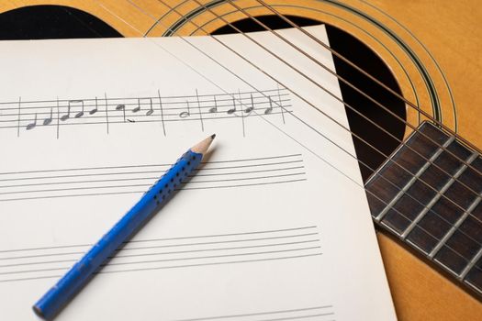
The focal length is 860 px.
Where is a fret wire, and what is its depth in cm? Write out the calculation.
Position in the image: (442, 193)
Edges: (403, 237), (475, 152)
Size in the image = √((475 - 403)² + (237 - 152)²) = 111 px
Physical size ≈ 5.5 cm
Depth = focal length · physical size / size in the image = 860 · 5.5 / 111 = 42.6 cm
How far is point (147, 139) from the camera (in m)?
0.424
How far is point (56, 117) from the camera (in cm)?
42.8
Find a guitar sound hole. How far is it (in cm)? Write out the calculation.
Position in the image: (352, 94)
Edges: (273, 16), (399, 142)
Size in the image = √((399 - 273)² + (142 - 16)²) = 178 px
Physical size ≈ 9.4 cm
Depth = focal length · physical size / size in the image = 860 · 9.4 / 178 = 45.4 cm
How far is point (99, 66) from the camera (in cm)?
44.5
